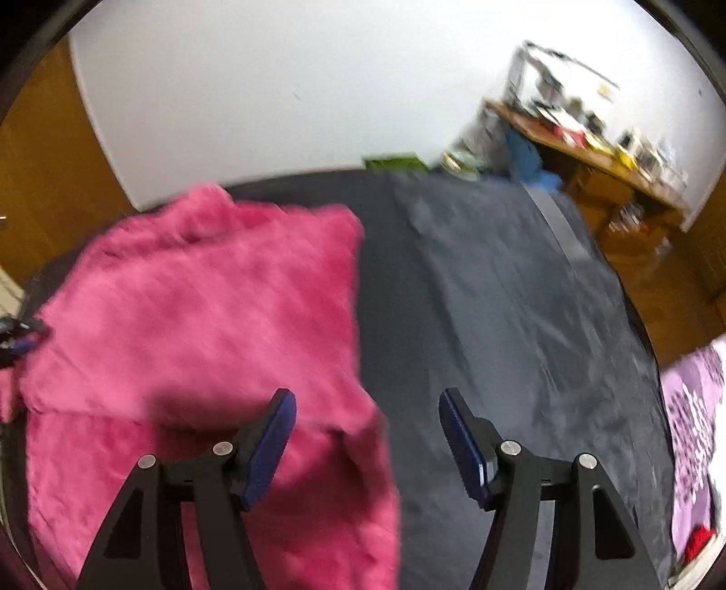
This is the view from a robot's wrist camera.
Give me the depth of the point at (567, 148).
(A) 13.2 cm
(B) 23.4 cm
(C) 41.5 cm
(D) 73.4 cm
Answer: D
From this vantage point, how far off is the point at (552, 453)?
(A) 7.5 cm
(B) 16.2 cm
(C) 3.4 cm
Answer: B
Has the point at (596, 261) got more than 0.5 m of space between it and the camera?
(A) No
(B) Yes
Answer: A
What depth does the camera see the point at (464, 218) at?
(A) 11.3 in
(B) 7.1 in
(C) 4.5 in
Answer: A
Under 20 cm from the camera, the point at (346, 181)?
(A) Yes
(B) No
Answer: B
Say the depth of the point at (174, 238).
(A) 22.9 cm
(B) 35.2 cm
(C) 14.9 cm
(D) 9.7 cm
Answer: A
